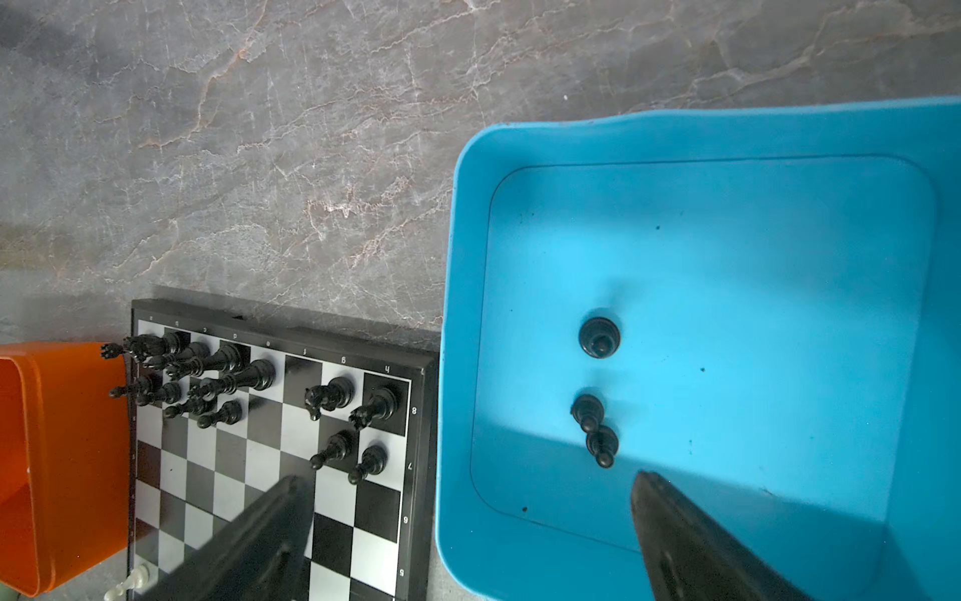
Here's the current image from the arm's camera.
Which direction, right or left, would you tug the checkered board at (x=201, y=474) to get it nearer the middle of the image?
Right
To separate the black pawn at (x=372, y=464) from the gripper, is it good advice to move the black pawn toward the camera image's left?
Yes
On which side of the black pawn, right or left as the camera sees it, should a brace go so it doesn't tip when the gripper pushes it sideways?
Left
